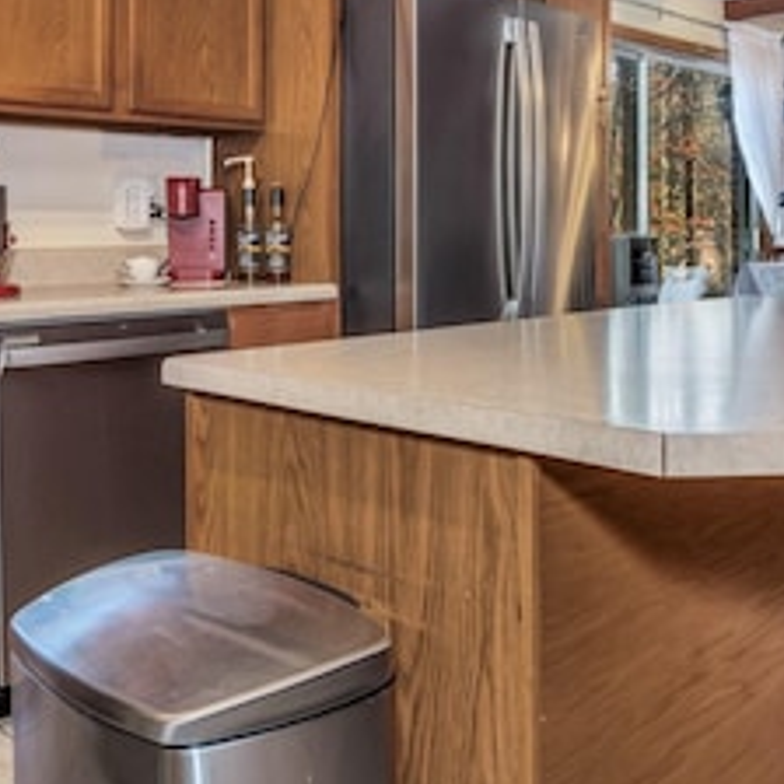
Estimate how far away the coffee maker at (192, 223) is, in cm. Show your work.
Edges: (194, 177), (194, 284)
True span ≈ 31.8 cm
Span in the image = 284 − 177 = 107 px
Focal length ≈ 1070 px
Depth = focal length × true span / span in the image = 1070 × 31.8 / 107 = 318.0 cm
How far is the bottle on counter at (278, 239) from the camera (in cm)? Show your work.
Edges: (278, 185), (278, 282)
True span ≈ 29.6 cm
Span in the image = 282 − 185 = 97 px
Depth = focal length × true span / span in the image = 1070 × 29.6 / 97 = 326.5 cm
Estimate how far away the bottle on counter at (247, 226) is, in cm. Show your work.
Edges: (252, 182), (248, 281)
True span ≈ 30.3 cm
Span in the image = √((252 − 248)² + (281 − 182)²) = 99 px
Depth = focal length × true span / span in the image = 1070 × 30.3 / 99 = 327.5 cm
